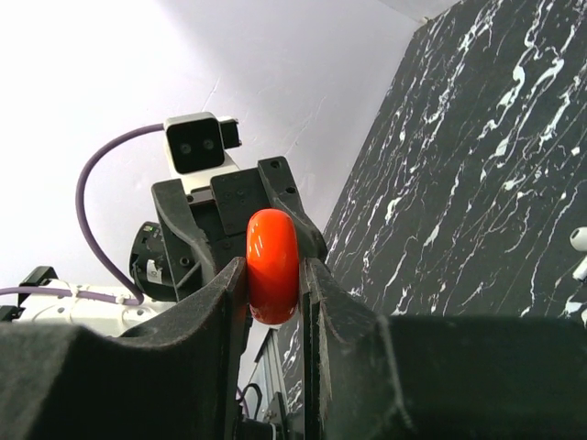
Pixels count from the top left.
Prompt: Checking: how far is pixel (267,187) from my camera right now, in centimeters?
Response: 26.5

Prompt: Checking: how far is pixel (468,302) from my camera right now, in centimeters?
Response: 30.5

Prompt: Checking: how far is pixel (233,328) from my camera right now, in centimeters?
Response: 9.9

